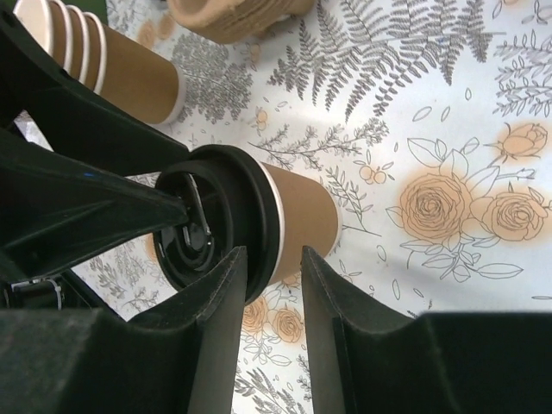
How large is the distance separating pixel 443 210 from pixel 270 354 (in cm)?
17.7

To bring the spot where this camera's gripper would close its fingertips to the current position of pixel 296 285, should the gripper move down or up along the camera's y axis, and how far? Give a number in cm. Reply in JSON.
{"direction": "down", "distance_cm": 3.9}

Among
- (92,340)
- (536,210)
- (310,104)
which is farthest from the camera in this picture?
(310,104)

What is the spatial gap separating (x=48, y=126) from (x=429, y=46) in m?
0.228

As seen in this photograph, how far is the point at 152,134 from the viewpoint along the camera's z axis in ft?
0.657

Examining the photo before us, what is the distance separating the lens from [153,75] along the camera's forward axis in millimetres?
313

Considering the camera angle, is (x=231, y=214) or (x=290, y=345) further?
(x=290, y=345)

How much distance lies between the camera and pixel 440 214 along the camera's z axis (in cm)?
20.1

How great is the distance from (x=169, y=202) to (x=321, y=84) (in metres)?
0.149

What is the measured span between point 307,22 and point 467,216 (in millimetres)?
182

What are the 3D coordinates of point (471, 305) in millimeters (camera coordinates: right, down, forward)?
(111, 54, 191)

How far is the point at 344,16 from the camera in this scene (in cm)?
23.8

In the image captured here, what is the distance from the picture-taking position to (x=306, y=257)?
12.8 cm

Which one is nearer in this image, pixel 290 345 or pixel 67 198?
pixel 67 198

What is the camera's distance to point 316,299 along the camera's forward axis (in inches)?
3.57

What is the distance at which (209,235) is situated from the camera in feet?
0.541

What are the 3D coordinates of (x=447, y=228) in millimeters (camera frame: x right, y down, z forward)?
(101, 10, 199)

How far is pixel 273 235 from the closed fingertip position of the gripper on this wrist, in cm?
1.0

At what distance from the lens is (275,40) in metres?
0.276

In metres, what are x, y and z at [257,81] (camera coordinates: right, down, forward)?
(-0.016, -0.110, 0.287)

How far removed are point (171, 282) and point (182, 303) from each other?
4.28 inches

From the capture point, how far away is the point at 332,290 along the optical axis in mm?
94

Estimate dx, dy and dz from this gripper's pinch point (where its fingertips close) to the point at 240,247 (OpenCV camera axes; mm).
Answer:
(-14, -4, -6)

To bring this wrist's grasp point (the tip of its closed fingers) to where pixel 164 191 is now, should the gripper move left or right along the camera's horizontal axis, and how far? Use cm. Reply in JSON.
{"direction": "left", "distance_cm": 5.5}

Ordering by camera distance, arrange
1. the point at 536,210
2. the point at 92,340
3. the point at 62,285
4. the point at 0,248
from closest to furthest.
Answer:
the point at 92,340
the point at 0,248
the point at 536,210
the point at 62,285

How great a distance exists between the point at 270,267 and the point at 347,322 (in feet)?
0.288

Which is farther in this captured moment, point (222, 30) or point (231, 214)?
point (222, 30)
